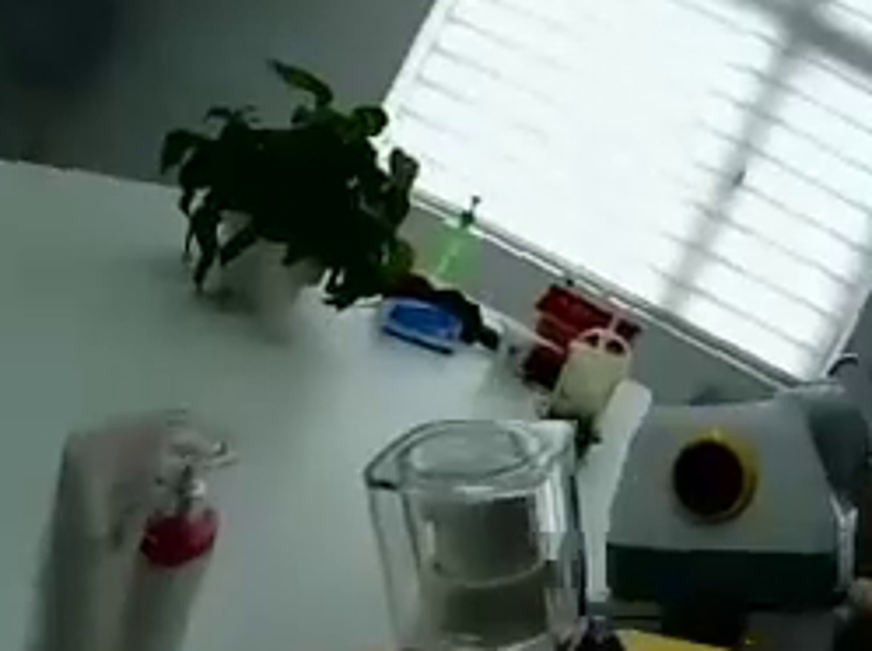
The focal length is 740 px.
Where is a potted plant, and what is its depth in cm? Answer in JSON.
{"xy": [292, 204], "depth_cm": 93.3}
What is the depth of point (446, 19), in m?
2.57
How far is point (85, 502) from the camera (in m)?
0.20
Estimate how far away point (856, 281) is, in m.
2.29
